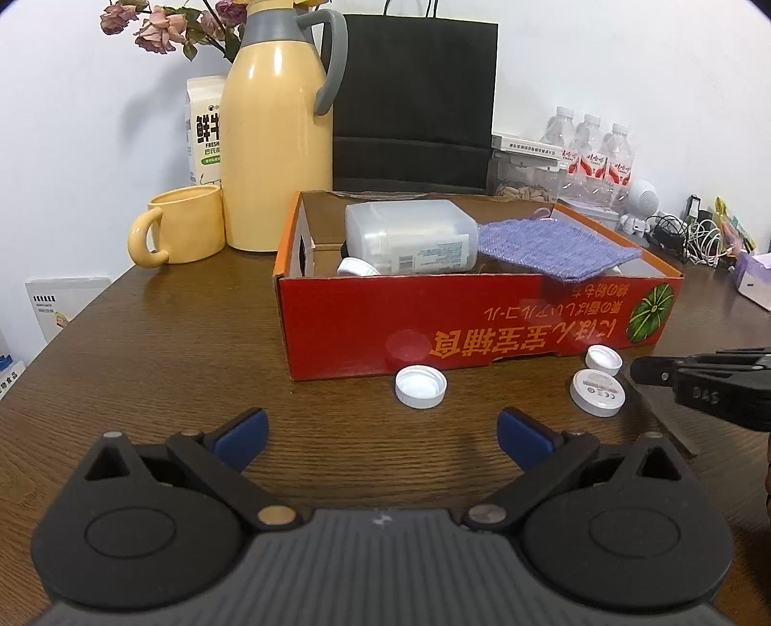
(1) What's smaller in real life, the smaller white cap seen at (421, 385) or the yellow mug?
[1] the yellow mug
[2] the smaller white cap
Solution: [2] the smaller white cap
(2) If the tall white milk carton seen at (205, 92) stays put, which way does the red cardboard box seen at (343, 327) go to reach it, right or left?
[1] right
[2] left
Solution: [2] left
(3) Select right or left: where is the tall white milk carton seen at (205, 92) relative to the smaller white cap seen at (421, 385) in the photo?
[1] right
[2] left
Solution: [2] left
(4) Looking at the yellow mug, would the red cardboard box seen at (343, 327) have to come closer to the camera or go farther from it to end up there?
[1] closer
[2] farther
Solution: [2] farther
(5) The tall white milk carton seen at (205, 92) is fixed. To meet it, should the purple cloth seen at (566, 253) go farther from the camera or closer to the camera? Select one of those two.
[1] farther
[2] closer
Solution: [1] farther
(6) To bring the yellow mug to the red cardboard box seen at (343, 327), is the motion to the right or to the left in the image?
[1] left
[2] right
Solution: [2] right
